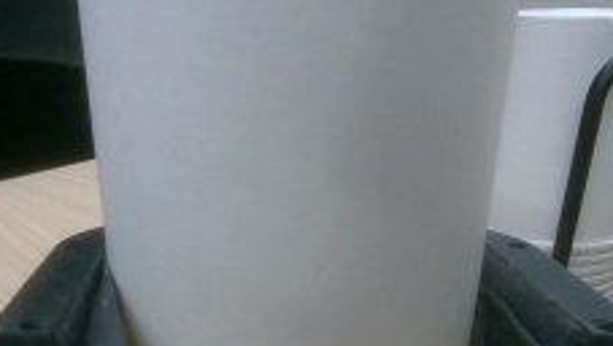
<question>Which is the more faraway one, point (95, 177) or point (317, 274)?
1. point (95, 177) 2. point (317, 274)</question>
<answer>1.</answer>
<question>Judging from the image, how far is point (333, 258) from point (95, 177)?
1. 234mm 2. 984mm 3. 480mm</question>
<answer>3.</answer>
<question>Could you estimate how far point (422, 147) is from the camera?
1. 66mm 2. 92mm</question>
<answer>1.</answer>
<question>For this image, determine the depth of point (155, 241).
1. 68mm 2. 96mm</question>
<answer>1.</answer>
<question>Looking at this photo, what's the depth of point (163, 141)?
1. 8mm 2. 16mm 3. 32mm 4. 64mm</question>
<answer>4.</answer>
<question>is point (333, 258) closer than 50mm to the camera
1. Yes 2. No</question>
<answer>2.</answer>
